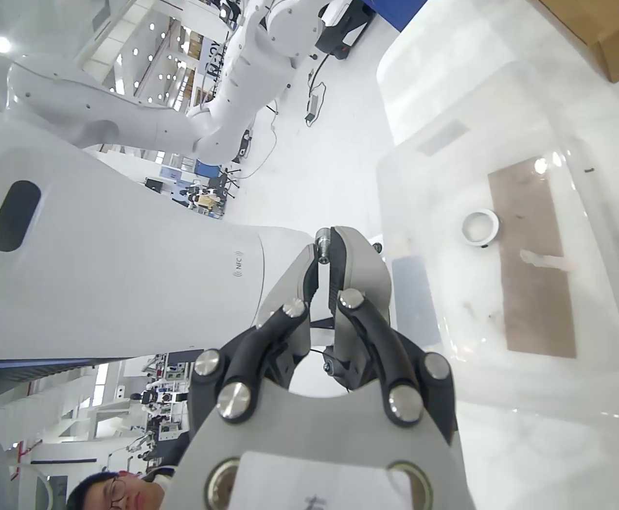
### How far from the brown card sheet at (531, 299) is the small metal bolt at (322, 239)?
Looks like 26.0 cm.

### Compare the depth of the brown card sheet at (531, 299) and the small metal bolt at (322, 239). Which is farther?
My answer is the brown card sheet.

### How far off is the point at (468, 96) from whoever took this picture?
Around 22.6 cm.

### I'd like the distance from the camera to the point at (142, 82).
Around 423.3 cm.

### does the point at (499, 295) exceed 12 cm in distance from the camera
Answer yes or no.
Yes.

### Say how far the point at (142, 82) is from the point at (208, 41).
Looks like 156.3 cm.

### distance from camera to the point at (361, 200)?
Around 166.0 cm.

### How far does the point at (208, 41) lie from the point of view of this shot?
Somewhere near 410.3 cm.

